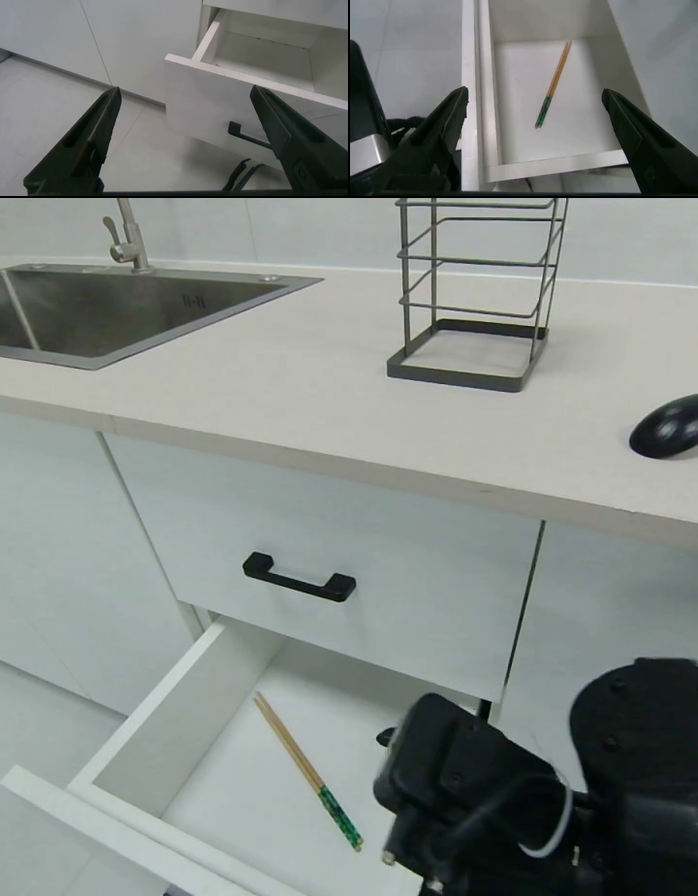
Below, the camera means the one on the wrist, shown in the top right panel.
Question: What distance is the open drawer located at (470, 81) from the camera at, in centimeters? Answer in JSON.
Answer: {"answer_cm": 22.1}

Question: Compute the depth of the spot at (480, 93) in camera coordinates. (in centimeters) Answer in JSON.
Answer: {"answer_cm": 24.1}

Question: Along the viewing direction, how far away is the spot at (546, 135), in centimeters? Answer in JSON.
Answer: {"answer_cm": 36.9}

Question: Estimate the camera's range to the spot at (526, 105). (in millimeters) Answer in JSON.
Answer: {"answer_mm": 391}

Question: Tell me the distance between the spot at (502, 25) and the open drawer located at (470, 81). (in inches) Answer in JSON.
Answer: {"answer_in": 8.5}

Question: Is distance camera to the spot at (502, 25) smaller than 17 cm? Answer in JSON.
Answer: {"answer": false}

